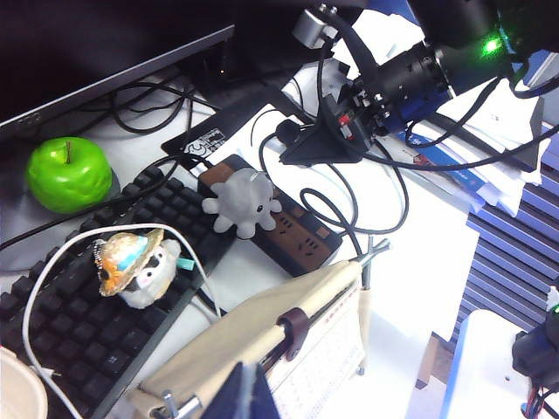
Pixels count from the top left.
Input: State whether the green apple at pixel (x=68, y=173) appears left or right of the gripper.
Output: left
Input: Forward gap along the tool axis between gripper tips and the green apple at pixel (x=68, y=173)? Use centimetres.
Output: about 30.1 cm
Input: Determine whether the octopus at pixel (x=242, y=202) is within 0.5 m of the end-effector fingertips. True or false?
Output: true
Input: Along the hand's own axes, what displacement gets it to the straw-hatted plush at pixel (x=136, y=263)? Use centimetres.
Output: left 12.2 cm; down 12.7 cm; forward 21.2 cm
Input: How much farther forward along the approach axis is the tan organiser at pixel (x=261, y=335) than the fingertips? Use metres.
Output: about 0.131 m
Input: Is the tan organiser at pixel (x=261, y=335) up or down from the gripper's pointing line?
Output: down
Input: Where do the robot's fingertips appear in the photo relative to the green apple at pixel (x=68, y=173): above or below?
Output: below
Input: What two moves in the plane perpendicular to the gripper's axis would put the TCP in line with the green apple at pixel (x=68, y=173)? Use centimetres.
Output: left 21.3 cm; down 8.2 cm
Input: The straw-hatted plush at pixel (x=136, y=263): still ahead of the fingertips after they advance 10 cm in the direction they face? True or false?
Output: true
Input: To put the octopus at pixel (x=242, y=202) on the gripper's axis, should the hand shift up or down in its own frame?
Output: down
